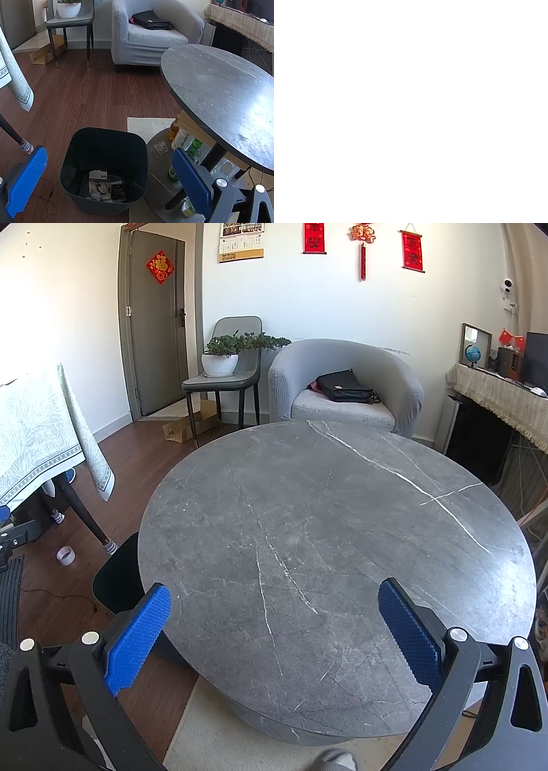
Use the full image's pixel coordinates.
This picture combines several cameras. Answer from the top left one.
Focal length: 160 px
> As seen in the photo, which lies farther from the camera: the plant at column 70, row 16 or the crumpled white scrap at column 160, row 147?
the plant
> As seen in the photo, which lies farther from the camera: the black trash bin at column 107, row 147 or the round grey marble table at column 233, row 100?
the black trash bin
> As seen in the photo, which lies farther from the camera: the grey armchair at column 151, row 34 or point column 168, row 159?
the grey armchair at column 151, row 34
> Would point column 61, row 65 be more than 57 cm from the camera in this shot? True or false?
true
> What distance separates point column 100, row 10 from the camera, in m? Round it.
about 1.38 m
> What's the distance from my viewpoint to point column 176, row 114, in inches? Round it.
about 40 in
